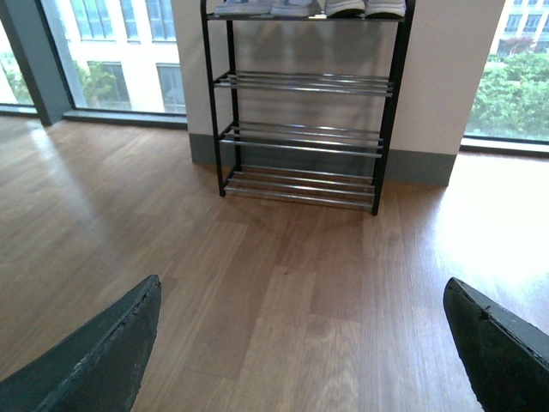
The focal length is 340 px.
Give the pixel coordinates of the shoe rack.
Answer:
[301, 82]

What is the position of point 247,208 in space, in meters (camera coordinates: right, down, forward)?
(-0.084, -0.006, 1.055)

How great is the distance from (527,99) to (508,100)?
64 millimetres

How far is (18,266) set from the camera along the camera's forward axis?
0.83m

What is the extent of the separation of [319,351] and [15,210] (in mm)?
986

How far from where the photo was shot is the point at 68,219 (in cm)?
99.2

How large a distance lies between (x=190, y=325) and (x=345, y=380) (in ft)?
1.04

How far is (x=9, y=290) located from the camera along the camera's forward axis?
76.6 cm

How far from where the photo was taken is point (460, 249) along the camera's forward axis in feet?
2.96

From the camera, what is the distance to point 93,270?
0.82 metres

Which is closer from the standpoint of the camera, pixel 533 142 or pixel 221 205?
pixel 221 205

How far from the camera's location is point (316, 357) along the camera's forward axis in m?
0.64

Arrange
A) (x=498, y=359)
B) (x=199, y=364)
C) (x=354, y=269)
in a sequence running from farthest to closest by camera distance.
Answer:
(x=354, y=269) > (x=199, y=364) > (x=498, y=359)

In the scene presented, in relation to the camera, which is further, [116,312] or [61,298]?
[61,298]

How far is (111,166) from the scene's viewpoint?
1.27m

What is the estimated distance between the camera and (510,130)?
1.37m

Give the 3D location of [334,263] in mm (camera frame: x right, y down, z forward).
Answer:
(150, 134, 850)

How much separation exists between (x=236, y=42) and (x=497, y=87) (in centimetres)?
101.2
